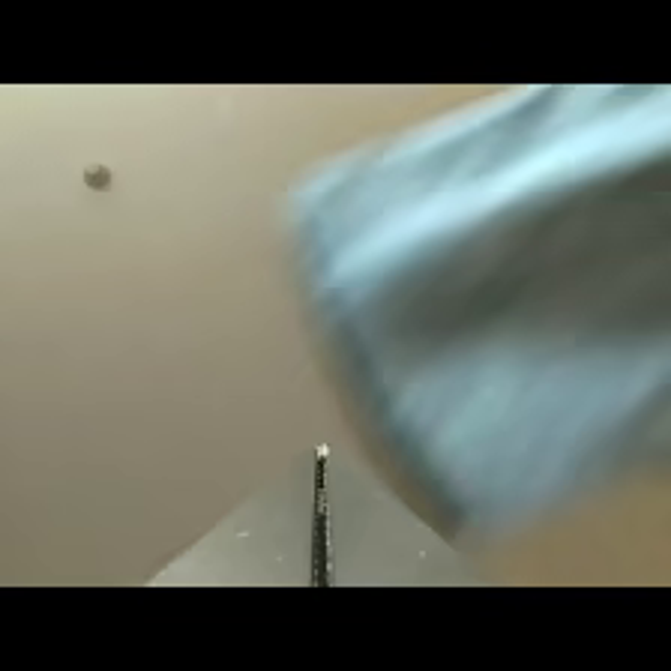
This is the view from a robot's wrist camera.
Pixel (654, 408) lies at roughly 0.434m from the camera.
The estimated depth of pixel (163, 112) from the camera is 0.495m.
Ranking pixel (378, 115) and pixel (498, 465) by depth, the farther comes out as pixel (378, 115).
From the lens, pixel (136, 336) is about 0.453m away.
